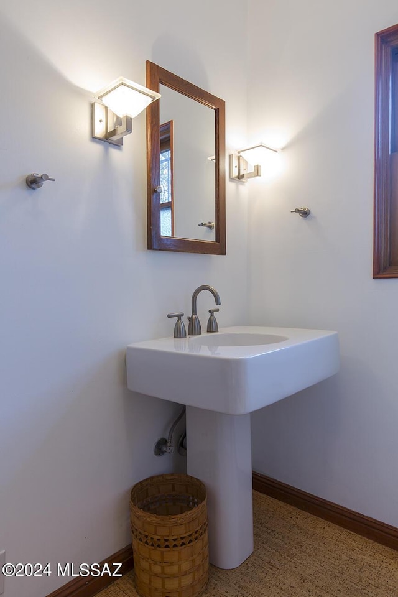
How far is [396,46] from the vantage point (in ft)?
5.02

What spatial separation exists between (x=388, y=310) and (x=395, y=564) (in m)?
0.92

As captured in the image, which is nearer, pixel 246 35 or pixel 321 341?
pixel 321 341

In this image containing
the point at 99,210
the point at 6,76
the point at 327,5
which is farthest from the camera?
the point at 327,5

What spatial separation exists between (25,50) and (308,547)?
6.43 feet

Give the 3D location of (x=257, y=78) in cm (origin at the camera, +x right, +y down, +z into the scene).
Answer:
(28, -106, 195)

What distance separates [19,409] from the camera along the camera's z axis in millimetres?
1178

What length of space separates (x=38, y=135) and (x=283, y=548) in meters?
1.70

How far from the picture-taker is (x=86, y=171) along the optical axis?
4.39 ft

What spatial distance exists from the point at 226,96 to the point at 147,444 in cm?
156

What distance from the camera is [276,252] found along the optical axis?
75.2 inches

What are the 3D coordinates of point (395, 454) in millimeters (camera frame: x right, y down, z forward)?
(751, 598, 1549)

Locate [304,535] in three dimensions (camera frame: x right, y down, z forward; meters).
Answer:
(0.43, 0.96, 1.63)

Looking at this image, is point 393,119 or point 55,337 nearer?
point 55,337

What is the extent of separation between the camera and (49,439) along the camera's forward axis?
1.25 m

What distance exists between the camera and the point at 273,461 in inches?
76.4

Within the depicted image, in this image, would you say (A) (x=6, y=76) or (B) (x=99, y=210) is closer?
(A) (x=6, y=76)

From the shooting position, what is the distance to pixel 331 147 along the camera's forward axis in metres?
1.69

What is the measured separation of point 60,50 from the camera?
1264mm

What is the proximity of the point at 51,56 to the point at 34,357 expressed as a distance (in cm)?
92

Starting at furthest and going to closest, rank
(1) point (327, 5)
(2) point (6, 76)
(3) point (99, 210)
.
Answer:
(1) point (327, 5)
(3) point (99, 210)
(2) point (6, 76)

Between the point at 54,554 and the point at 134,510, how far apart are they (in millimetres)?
268

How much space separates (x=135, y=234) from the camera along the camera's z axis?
1490 mm
